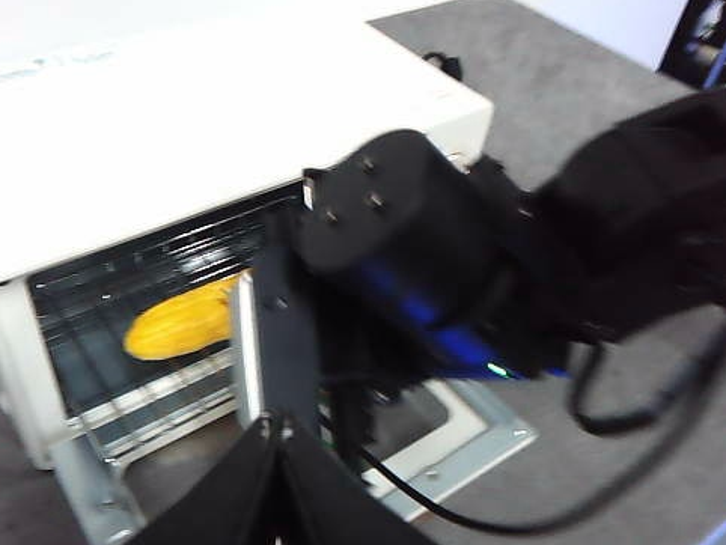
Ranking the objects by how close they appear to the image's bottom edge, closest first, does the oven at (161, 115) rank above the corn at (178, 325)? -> no
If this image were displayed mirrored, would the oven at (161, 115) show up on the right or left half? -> right
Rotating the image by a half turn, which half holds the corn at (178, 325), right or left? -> right
